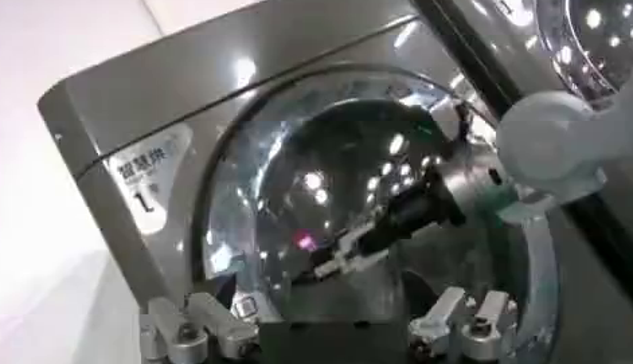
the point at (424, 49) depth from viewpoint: 83 cm
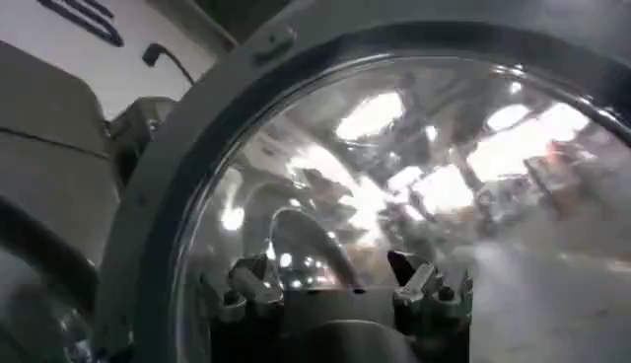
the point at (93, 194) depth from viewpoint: 38 cm
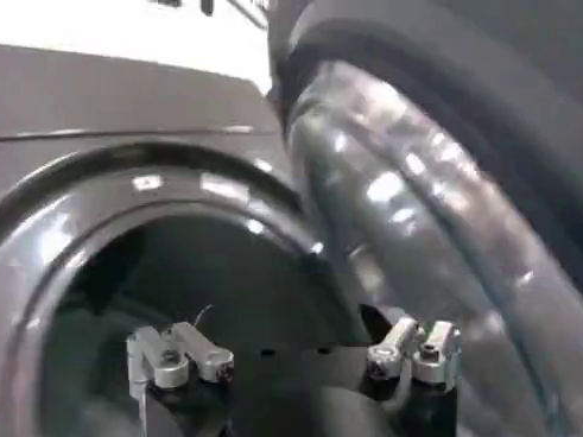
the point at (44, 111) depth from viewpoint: 44 cm
